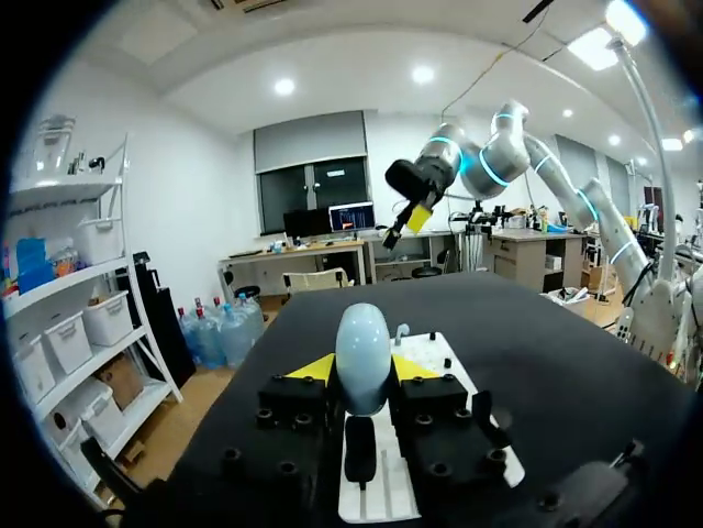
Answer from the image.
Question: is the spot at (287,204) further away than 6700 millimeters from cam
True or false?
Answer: false

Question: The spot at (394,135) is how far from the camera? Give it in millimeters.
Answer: 2723 millimeters

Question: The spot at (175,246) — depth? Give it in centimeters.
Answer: 160.2 centimeters

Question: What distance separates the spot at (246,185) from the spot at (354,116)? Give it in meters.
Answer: 1.777 meters

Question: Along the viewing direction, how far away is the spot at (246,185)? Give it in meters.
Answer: 2.823 meters

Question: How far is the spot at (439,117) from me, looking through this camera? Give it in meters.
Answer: 2.648 meters

